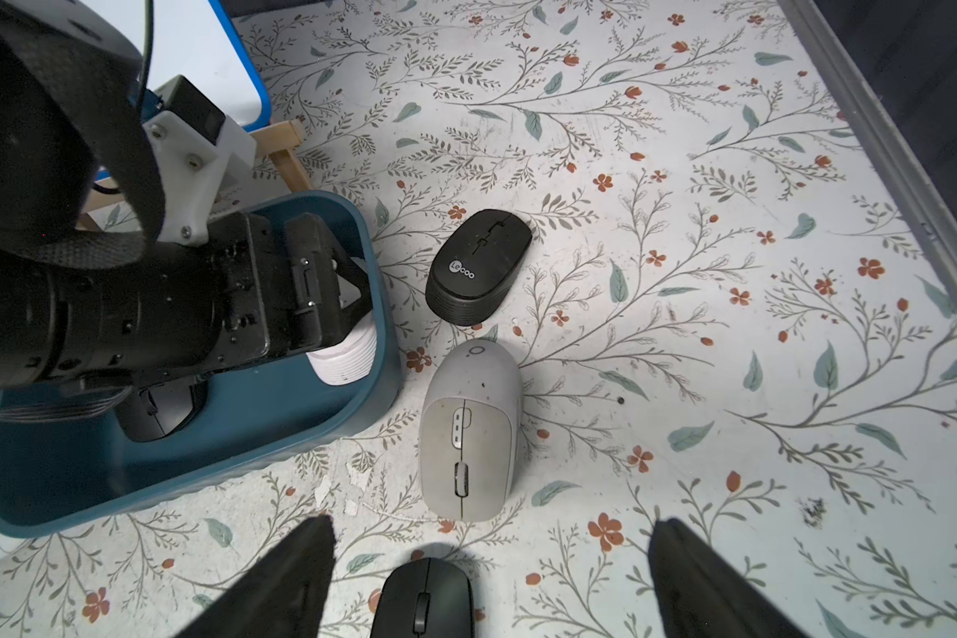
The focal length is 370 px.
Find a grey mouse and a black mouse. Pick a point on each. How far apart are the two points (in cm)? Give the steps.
Grey mouse: at (472, 406), depth ≈ 22.2 cm
Black mouse: at (424, 614), depth ≈ 19.9 cm
Difference in the image plane ≈ 10.2 cm
Depth difference = 22.2 - 19.9 = 2.3 cm
Total distance = √(difference in the image plane² + depth difference²) = √(10.2² + 2.3²) = 10.5 cm
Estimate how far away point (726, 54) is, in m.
0.359
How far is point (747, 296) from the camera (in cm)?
27.0
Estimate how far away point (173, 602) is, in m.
0.236
